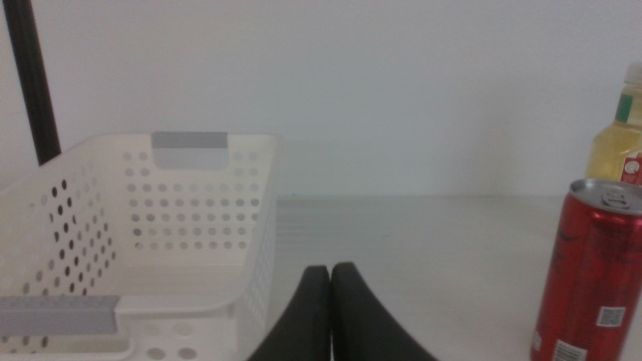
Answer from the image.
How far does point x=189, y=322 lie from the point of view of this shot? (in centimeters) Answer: 22.4cm.
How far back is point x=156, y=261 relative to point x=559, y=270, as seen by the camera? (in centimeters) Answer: 17.9cm.
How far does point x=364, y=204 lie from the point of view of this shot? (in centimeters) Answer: 63.6cm.
